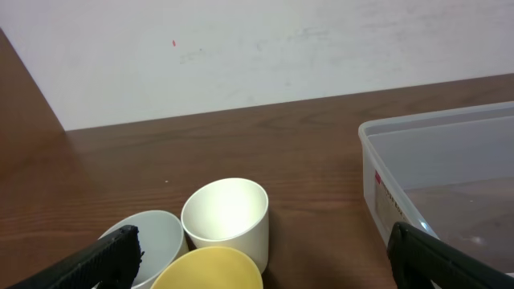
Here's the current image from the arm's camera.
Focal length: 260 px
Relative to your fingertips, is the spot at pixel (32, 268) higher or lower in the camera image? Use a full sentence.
In the camera image, the spot at pixel (32, 268) appears lower than the fingertips.
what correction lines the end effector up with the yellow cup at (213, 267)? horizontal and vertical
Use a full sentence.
For the TCP to aim directly at the yellow cup at (213, 267), the required in-plane correction is 1.3in to the left and 3.7in down.
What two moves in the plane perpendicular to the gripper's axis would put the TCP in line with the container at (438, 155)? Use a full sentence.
The in-plane displacement from the gripper axis to the container at (438, 155) amounts to 8.3in to the right and 2.8in down.
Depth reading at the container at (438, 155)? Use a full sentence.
Looking through the camera, the container is about 11.9in away.
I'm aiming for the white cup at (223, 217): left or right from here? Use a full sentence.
The side of the gripper that the white cup at (223, 217) is on is the left.
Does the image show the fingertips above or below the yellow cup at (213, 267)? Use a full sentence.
In the image, the fingertips are above the yellow cup at (213, 267).
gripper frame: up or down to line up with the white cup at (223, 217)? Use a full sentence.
To aim directly at the white cup at (223, 217), the end effector must shift, in its own frame, down.
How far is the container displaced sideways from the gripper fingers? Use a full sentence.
Measured left/right from the fingertips, the container sits 8.3in to the right.
